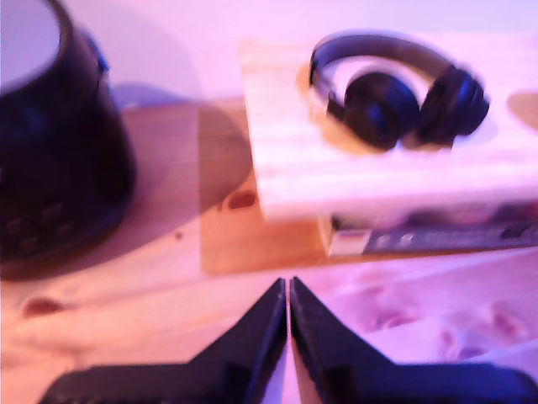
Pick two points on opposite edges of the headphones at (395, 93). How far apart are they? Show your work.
Physical size ≈ 18.9 cm
Opposite edges: (312, 52), (472, 132)
Apparent size = √((472 − 312)² + (132 − 52)²) = 179 px
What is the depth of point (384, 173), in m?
0.346
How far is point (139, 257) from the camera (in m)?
0.440
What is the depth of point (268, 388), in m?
0.091
